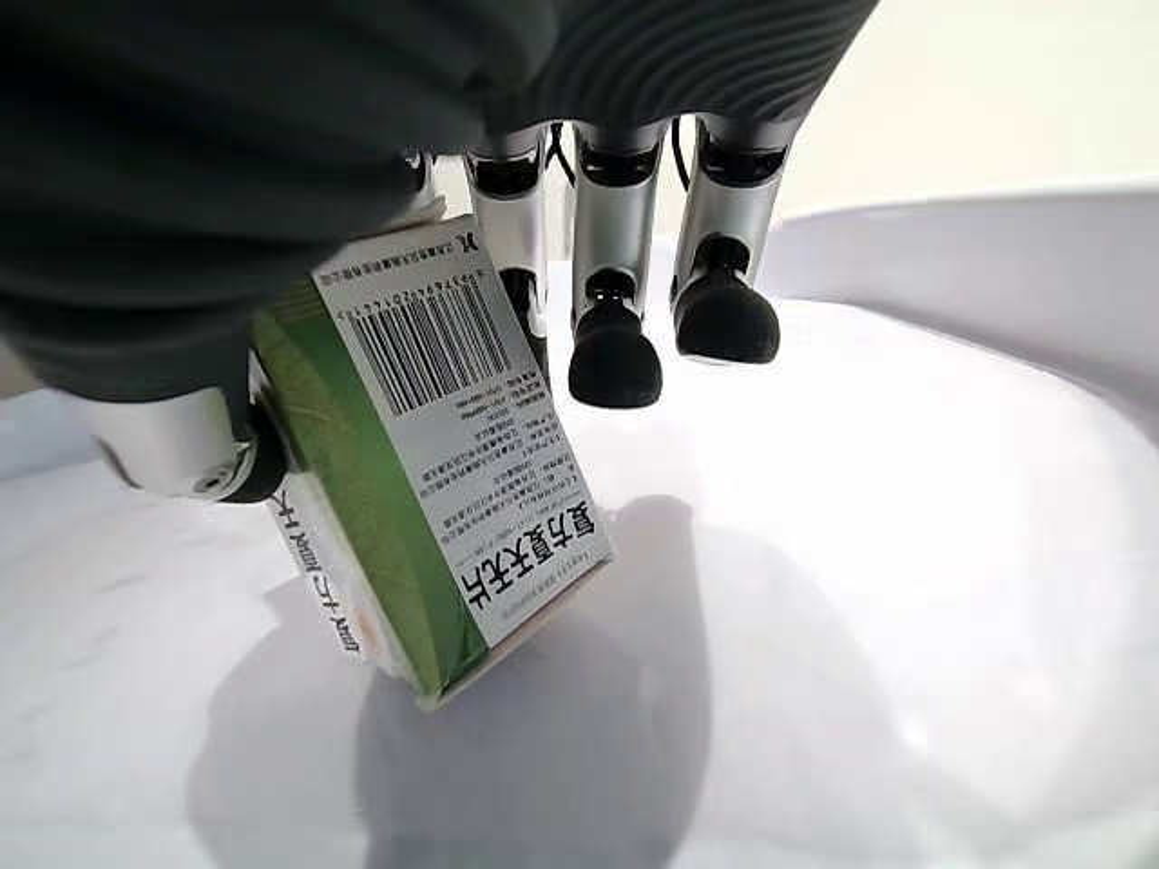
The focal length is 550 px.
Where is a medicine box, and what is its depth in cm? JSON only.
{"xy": [424, 451], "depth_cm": 8.1}
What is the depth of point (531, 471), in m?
0.090
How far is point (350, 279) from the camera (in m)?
0.079
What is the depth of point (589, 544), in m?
0.095
